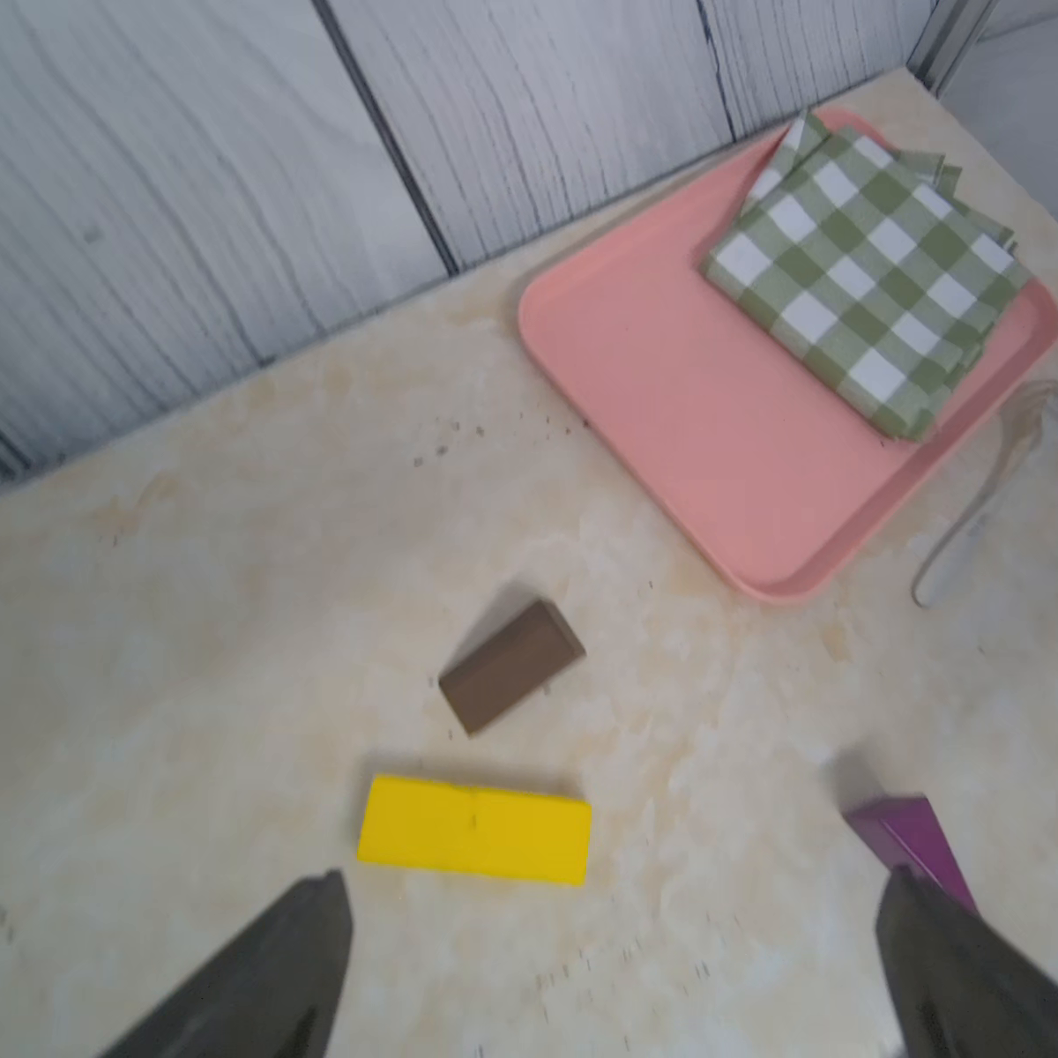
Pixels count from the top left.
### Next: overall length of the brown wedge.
2.3 inches

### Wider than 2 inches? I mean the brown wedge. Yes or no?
no

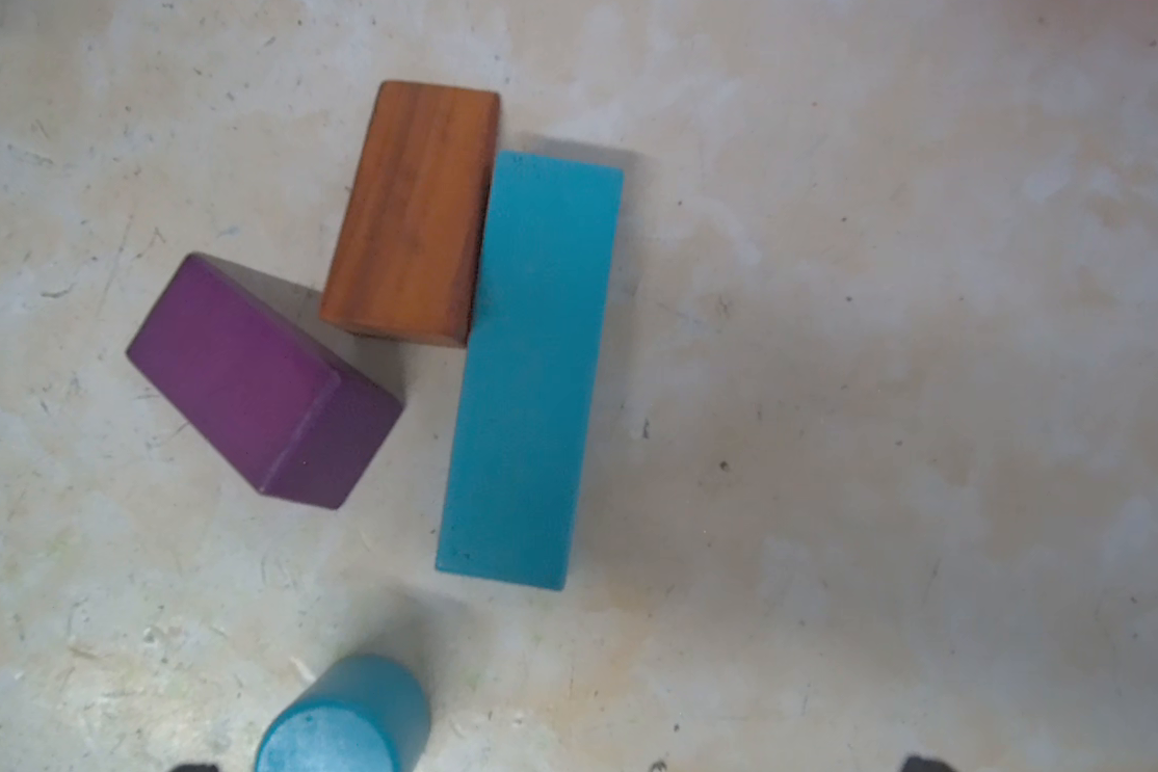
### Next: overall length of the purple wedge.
2.4 inches

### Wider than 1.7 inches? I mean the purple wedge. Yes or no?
no

